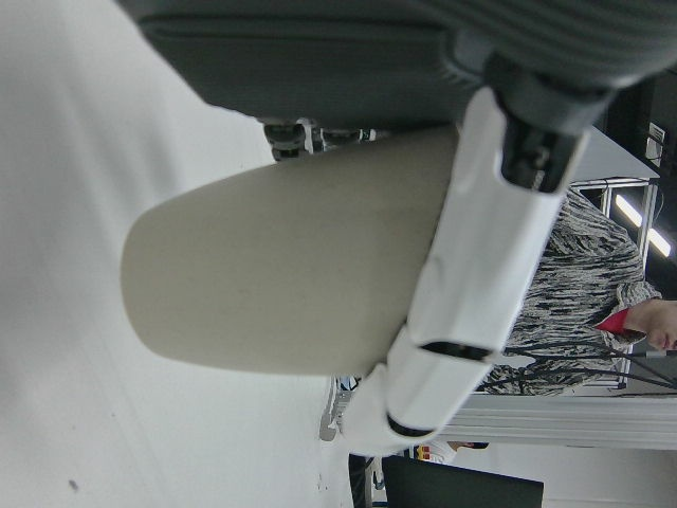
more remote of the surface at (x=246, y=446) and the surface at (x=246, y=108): the surface at (x=246, y=446)
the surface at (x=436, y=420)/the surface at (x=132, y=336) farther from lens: the surface at (x=132, y=336)
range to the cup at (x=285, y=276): 4 inches
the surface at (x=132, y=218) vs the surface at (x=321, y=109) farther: the surface at (x=132, y=218)
